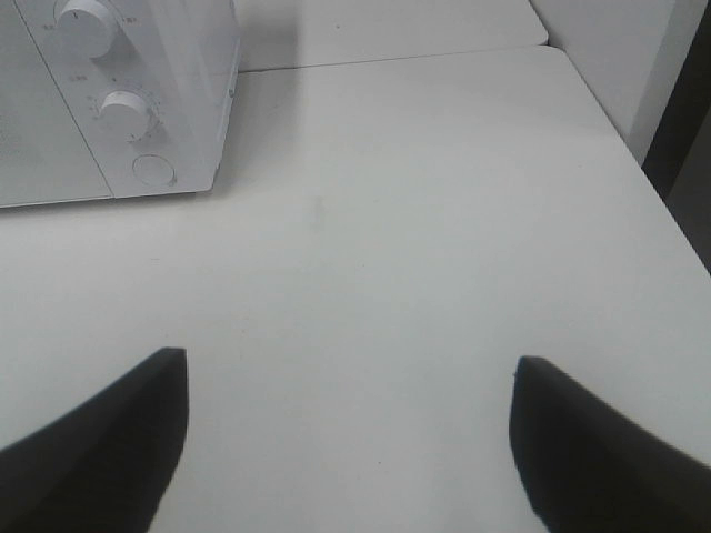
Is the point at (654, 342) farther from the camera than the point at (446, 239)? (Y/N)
N
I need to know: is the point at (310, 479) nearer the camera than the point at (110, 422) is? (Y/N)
N
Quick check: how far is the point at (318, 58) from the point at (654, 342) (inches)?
20.3 inches
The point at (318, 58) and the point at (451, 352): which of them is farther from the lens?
The point at (318, 58)
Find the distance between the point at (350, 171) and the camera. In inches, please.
21.8 inches
